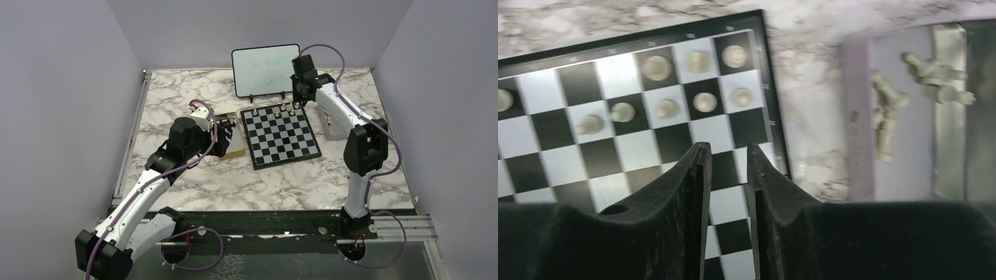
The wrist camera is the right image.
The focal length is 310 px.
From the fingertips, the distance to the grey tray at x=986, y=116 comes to 25.0 cm.
